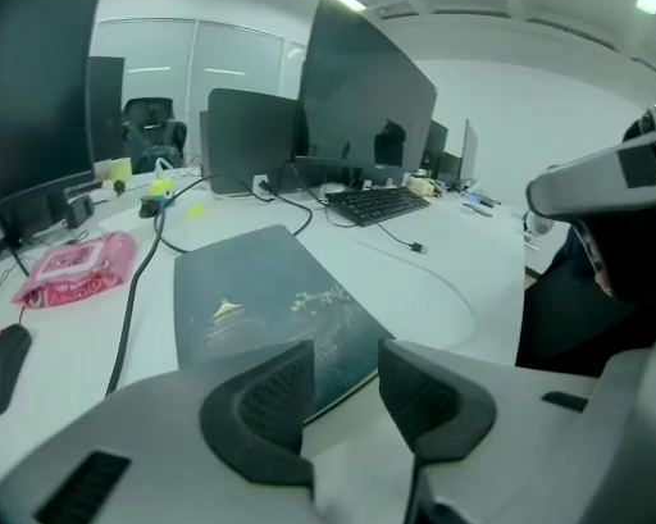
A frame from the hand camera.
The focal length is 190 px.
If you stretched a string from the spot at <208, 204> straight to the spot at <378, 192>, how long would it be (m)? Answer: 0.465m
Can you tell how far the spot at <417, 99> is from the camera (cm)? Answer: 48.8cm, roughly.
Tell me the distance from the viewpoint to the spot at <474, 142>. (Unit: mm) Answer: Somewhere near 1067mm.
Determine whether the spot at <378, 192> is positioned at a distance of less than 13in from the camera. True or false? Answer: False
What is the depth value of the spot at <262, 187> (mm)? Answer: It's roughly 461mm from the lens.
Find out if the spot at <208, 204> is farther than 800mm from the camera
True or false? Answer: False
